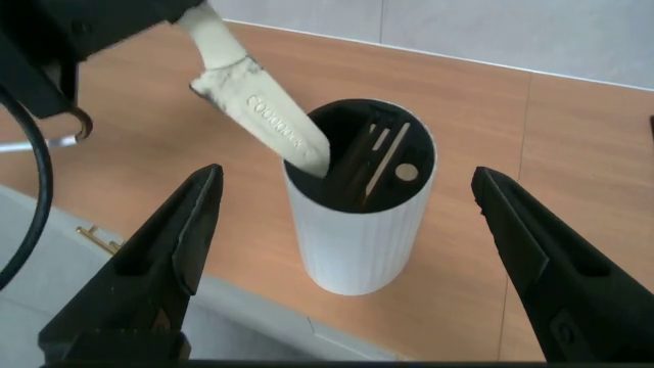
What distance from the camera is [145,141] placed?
2.119 ft

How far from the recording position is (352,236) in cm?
30.6

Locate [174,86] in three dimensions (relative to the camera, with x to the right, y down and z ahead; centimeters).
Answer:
(-34.0, -21.7, 75.0)

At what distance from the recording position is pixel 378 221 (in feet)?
0.931

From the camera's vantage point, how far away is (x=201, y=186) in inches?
4.21

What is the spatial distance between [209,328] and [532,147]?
3.757 ft

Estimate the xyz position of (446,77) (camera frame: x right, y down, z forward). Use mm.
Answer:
(249, -217, 686)

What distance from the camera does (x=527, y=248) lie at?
0.293ft

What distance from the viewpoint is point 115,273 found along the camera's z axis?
0.075m

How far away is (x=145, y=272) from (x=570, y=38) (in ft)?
2.541

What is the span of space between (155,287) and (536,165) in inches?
23.80

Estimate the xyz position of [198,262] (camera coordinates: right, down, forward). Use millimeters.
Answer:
(-37, 24, 99)

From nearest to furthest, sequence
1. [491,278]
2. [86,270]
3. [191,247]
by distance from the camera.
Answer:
[191,247]
[491,278]
[86,270]

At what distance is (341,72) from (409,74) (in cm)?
14.4

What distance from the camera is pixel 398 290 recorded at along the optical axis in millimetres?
433

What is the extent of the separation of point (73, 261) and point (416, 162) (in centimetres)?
118.1

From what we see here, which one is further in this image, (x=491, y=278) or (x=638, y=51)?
(x=638, y=51)

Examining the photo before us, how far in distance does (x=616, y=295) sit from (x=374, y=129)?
0.283 metres

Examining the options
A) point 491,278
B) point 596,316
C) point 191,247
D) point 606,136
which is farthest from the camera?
point 606,136

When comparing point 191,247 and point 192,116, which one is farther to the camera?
point 192,116

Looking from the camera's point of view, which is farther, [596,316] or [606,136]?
[606,136]

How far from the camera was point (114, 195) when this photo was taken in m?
0.570

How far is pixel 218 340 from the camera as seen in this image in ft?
3.853
